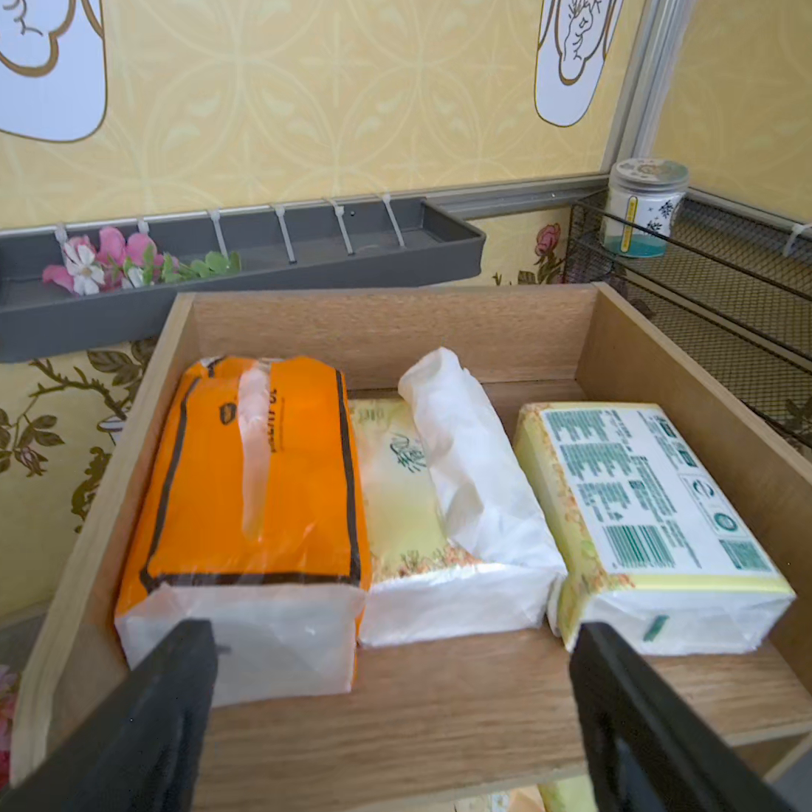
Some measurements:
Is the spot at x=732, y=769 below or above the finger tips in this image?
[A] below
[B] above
A
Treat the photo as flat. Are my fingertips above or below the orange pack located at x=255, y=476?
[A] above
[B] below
B
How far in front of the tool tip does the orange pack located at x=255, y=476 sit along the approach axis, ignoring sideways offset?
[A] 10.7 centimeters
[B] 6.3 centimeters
A
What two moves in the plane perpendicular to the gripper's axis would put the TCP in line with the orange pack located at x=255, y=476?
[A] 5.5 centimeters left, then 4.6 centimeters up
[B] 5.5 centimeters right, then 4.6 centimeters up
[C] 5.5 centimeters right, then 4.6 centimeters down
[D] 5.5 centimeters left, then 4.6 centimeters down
D
